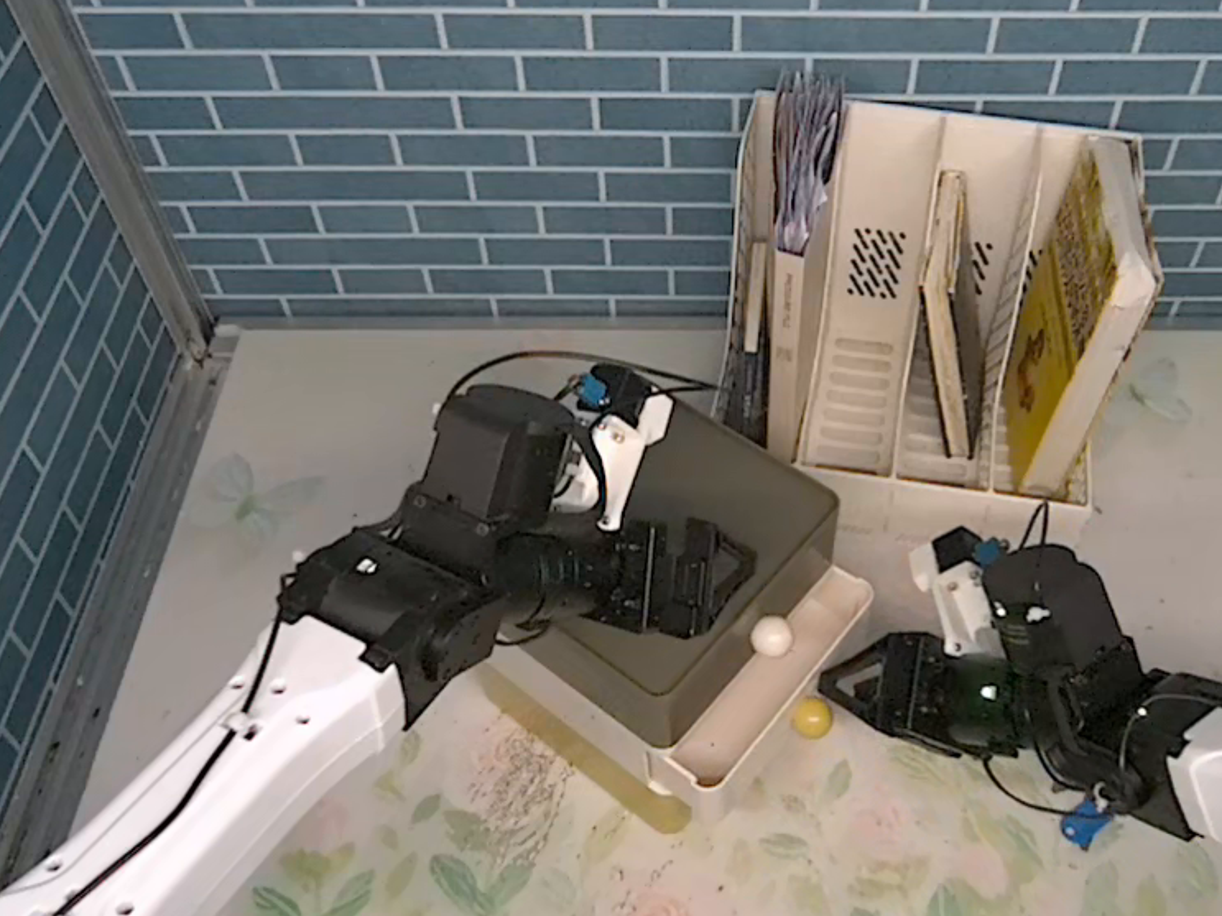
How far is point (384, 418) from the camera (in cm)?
116.0
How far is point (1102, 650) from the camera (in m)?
0.689
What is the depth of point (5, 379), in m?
0.956
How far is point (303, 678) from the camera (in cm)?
51.4
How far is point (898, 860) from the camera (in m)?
0.891
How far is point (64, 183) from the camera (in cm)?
105.4
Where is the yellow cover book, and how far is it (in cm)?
(1096, 293), 92.1 cm
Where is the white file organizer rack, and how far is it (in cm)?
(921, 306), 99.7 cm
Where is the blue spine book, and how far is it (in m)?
(767, 379), 0.946 m
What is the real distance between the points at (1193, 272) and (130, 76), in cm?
101.5
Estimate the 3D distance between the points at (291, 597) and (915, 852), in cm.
54.1
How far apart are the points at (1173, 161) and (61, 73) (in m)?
0.974
